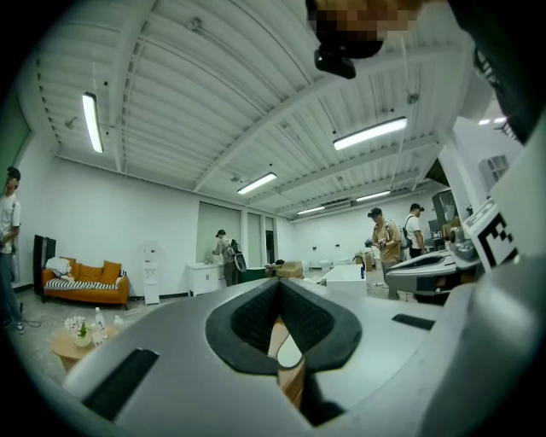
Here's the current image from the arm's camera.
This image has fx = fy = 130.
Q: Tell me how far into the scene point (x=349, y=169) sits, measured from the camera. Measure in feet. A rough figure will do.
A: 8 feet
Q: Distance, point (x=272, y=251) to point (x=349, y=169)? Measure in feet. A rough figure will do.
A: 13 feet
Q: Is point (x=317, y=145) less than 3 feet out from the lens? Return a boolean.
A: false
Q: quick check: point (x=328, y=141) or point (x=366, y=222) closer to cam?
A: point (x=328, y=141)
